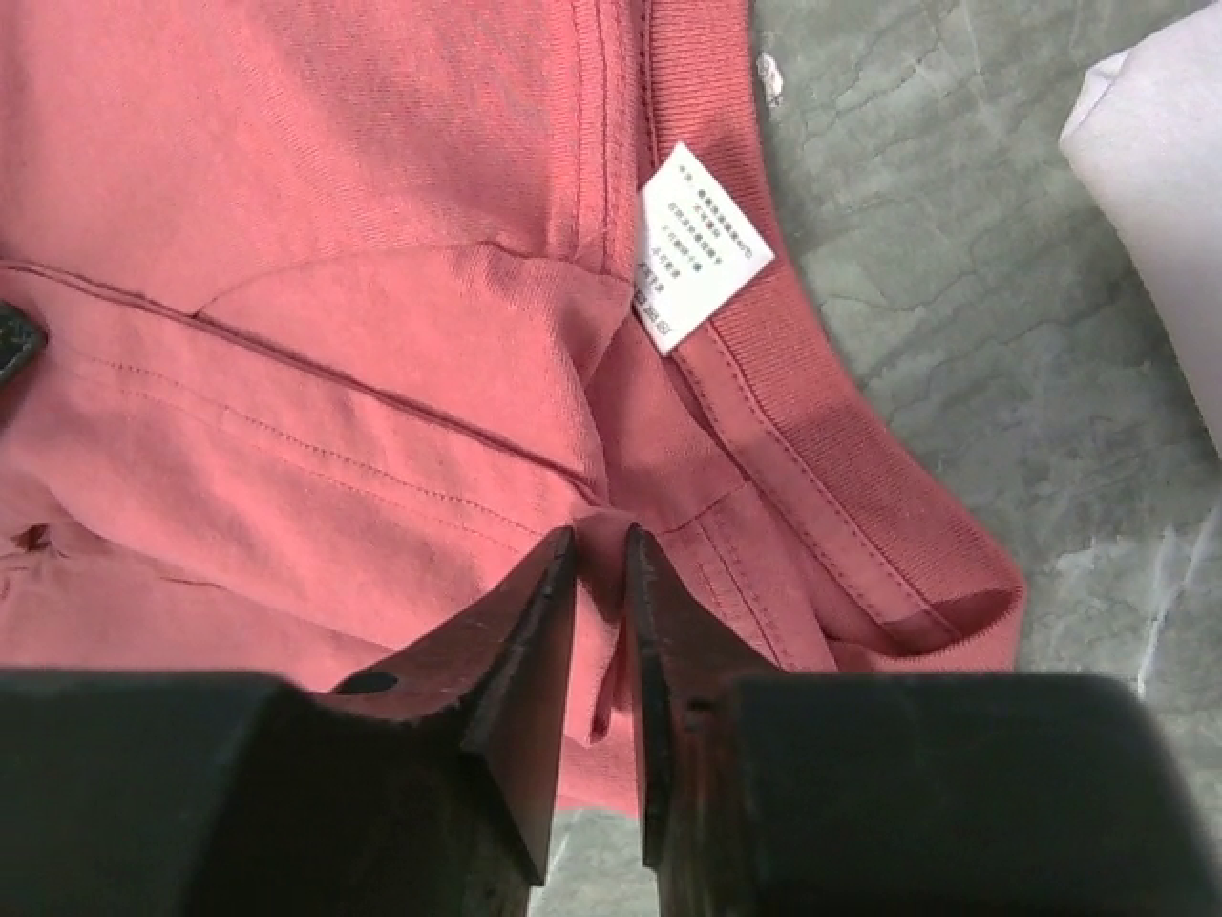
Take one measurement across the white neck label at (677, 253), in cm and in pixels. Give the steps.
Physical size: about 2.2 cm
Edges: (642, 213), (723, 304)
Size in the image = sqrt((723 - 642)^2 + (304 - 213)^2) = 122 px
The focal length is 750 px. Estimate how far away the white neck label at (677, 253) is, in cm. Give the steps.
Distance from the camera = focal length * physical size / size in the image = 750 * 2.2 / 122 = 13.5 cm
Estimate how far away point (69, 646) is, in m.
0.26
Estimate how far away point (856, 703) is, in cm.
3.3
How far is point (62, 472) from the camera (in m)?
0.20
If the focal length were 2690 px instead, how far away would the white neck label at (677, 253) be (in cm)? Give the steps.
Distance from the camera = focal length * physical size / size in the image = 2690 * 2.2 / 122 = 48.5 cm
